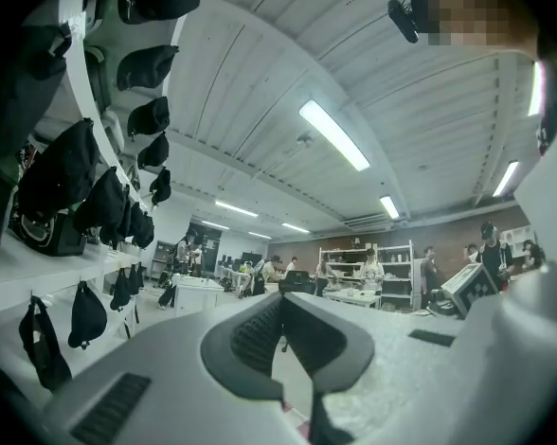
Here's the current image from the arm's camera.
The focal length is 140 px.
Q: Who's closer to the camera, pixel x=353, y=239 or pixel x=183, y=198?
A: Pixel x=183, y=198.
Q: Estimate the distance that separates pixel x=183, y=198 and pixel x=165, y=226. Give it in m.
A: 0.93 meters.
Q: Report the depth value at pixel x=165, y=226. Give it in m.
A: 3.27 meters.
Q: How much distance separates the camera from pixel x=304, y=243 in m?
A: 4.89 meters.
